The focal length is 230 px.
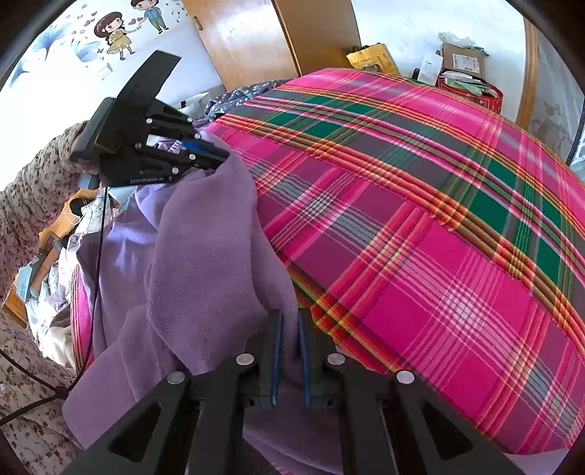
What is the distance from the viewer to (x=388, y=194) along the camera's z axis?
0.168 m

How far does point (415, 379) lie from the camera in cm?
6.1

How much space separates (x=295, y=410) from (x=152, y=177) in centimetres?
22.2

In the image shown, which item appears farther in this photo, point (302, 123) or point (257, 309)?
point (302, 123)

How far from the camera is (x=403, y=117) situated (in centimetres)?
22.0

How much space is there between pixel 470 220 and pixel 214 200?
20.9cm

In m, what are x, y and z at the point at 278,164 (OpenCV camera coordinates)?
(-0.013, -0.098, 0.224)

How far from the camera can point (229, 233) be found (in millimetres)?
152

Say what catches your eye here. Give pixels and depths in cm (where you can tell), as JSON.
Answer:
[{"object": "garment", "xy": [205, 255], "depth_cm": 13.4}, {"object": "wooden wardrobe", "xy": [256, 40]}, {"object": "plaid cover", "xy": [439, 219], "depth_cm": 14.4}, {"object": "yellow bag", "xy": [372, 58]}, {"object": "red basket", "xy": [465, 76]}]

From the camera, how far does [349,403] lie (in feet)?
0.178

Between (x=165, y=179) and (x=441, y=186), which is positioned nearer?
(x=441, y=186)

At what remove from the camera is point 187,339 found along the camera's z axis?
0.349 ft

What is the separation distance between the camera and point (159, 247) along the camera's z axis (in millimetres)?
133

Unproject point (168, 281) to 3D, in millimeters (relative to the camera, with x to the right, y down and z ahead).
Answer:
(-74, 15, 122)

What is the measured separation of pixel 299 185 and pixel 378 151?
9.0 cm

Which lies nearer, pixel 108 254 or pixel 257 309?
pixel 257 309

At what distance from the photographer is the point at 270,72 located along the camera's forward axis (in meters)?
0.796

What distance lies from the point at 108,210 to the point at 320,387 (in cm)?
128.1
